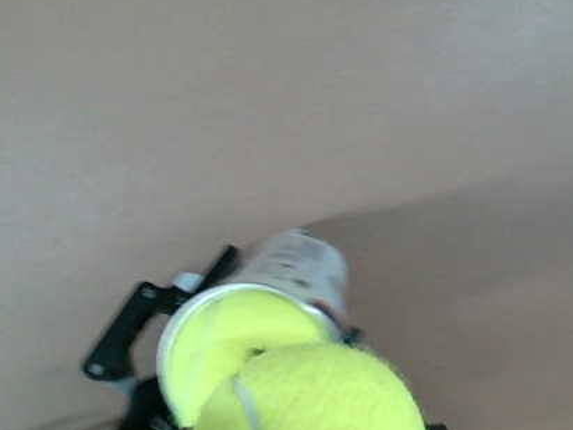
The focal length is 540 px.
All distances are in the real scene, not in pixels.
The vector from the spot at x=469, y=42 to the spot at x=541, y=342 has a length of 0.239 m.
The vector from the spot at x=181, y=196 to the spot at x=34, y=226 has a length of 0.124 m.
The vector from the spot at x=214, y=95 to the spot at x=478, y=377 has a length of 0.304 m.
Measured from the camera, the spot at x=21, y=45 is 0.432 m away.
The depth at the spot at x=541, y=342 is 0.407 m.
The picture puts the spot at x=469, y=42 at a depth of 0.383 m.
